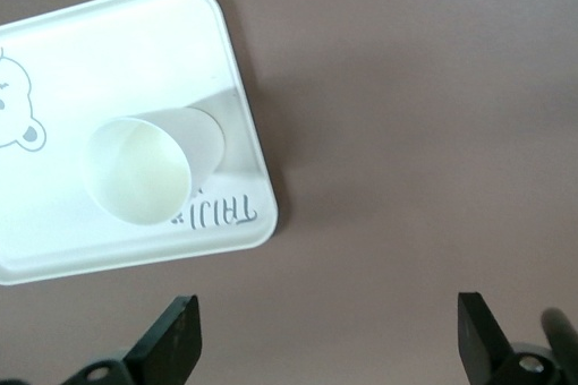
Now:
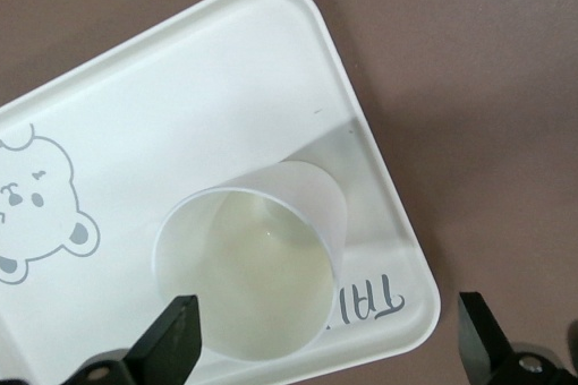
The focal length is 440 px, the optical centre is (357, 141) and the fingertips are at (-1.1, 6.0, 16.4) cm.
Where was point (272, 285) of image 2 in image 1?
[162, 188]
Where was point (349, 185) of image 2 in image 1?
[229, 131]
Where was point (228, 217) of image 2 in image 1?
[138, 138]
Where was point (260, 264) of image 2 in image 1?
[158, 174]
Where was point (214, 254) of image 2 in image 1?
[125, 160]
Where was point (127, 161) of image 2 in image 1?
[73, 87]
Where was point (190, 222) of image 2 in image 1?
[111, 136]
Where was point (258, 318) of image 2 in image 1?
[147, 206]
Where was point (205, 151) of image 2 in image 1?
[131, 90]
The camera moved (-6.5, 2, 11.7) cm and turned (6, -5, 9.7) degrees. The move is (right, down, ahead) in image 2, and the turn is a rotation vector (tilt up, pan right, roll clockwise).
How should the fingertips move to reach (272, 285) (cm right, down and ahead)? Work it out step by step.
Match in image 1: (162, 188)
Lens distortion: small
Corrected for the turn = (162, 188) rotated by (-6, 5, -9.7) degrees = (217, 262)
Parallax in x = 217 - 272 = -55 px
Pixels from centre = 217 - 357 = -140 px
Depth = (focal length * move right - pixels from centre * move ahead) / parallax = (440 * (-6.5) - (-140) * 11.7) / (-55) = (-2860 - (-1638)) / (-55) = -1222 / (-55) = 22.2 cm
Right of the camera = (x - centre x) * depth / focal length = (272 - 357) * 22.2 / 440 = -4.3 cm
Down from the camera = (y - centre y) * depth / focal length = (285 - 141) * 22.2 / 440 = 7.3 cm
Offset = (right, down, depth) - fingertips = (-4.3, 7.3, 22.2) - (-1.1, 6.0, 16.4) = (-3.2, 1.3, 5.8) cm
If I closed now, would that point be between the fingertips? no
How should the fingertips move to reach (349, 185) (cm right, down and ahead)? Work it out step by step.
Match in image 1: (229, 131)
Lens distortion: small
Corrected for the turn = (229, 131) rotated by (-6, 5, -9.7) degrees = (273, 195)
Parallax in x = 273 - 349 = -76 px
Pixels from centre = 273 - 357 = -84 px
Depth = (focal length * move right - pixels from centre * move ahead) / parallax = (440 * (-6.5) - (-84) * 11.7) / (-76) = (-2860 - (-982.8)) / (-76) = -1877.2 / (-76) = 24.7 cm
Right of the camera = (x - centre x) * depth / focal length = (349 - 357) * 24.7 / 440 = -0.4 cm
Down from the camera = (y - centre y) * depth / focal length = (185 - 141) * 24.7 / 440 = 2.5 cm
Offset = (right, down, depth) - fingertips = (-0.4, 2.5, 24.7) - (-1.1, 6.0, 16.4) = (0.7, -3.5, 8.3) cm
If I closed now, would that point be between the fingertips? no
